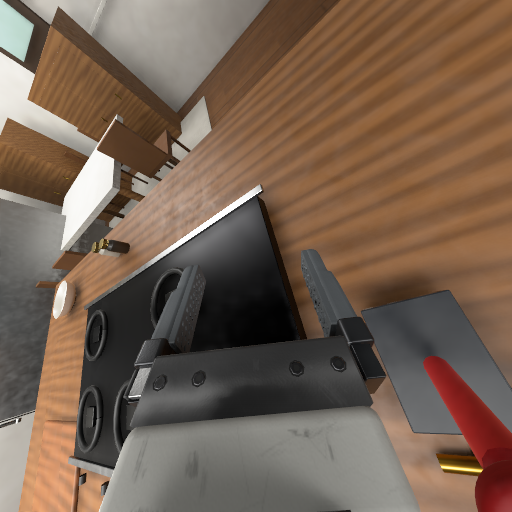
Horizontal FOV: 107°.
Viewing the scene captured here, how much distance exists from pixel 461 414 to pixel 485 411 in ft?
0.040

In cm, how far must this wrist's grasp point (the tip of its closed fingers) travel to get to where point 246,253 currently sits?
29.7

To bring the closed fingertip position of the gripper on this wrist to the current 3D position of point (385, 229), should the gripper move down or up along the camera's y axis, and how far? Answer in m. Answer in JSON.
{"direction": "up", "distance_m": 0.052}

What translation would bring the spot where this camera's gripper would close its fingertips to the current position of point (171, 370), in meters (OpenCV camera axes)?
(-0.025, 0.032, -0.067)

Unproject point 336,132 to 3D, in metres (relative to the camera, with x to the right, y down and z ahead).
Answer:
(0.171, -0.262, 0.396)

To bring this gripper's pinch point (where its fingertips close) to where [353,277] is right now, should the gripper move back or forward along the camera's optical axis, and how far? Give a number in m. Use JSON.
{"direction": "forward", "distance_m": 0.196}

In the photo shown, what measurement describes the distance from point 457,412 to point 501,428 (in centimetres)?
2.3

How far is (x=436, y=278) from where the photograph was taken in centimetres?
26.8

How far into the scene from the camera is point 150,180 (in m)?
3.027

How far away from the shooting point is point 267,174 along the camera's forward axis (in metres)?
0.479

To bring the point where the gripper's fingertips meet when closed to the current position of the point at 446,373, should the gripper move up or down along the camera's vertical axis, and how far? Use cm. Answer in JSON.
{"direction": "down", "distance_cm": 9.4}

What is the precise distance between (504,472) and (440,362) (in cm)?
14.5

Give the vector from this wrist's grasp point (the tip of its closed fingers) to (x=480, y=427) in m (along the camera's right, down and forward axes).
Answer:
(0.128, 0.088, -0.027)

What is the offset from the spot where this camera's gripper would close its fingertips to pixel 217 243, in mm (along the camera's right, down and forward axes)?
(-97, -40, 356)

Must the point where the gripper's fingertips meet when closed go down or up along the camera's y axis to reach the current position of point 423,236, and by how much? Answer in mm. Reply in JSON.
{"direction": "up", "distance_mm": 37}

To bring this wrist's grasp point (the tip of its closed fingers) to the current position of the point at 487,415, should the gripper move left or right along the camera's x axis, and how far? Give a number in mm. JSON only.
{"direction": "right", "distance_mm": 140}

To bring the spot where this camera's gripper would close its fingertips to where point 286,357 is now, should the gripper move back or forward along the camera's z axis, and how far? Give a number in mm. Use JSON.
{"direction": "back", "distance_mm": 69}

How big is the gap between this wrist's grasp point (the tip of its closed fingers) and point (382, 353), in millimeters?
235

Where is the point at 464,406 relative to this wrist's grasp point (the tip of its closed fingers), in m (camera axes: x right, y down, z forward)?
(0.139, 0.090, -0.009)

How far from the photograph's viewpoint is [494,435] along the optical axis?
9.6 centimetres
